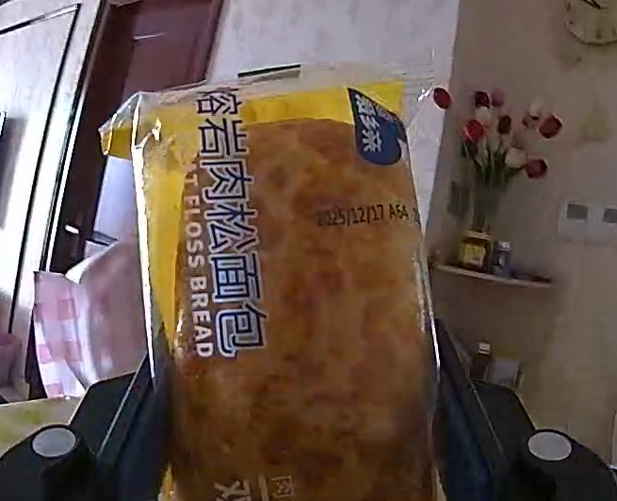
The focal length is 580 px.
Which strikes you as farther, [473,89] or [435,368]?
[473,89]

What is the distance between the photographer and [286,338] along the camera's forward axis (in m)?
0.096

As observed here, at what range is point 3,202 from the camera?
3221 millimetres

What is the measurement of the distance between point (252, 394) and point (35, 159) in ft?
10.987

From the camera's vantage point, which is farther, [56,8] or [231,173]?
[56,8]

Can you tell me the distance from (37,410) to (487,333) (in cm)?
125.4

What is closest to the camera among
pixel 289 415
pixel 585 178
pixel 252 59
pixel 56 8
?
pixel 289 415

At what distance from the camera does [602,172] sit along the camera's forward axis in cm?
160.4

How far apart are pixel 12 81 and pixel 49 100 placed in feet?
2.223

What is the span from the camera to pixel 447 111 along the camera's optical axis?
5.165ft

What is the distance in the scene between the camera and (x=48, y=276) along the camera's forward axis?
1.457 metres

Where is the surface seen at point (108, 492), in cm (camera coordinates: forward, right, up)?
(7.2, -2.7, -3.4)

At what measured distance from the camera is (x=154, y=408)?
9.1 centimetres

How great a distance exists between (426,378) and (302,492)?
0.096ft

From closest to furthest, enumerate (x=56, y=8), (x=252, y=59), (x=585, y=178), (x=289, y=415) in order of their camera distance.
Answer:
(x=289, y=415), (x=585, y=178), (x=252, y=59), (x=56, y=8)

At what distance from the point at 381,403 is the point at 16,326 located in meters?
3.348

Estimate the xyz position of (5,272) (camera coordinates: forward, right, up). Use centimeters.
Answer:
(310.6, -178.2, -16.6)

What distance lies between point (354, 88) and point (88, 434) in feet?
0.257

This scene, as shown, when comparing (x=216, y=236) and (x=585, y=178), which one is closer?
(x=216, y=236)

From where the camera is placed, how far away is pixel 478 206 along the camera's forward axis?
1.698 meters

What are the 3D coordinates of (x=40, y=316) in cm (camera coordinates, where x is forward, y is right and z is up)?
(144.2, -71.4, -19.1)

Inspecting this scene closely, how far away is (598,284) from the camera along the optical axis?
5.192ft

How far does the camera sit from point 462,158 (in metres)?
1.662
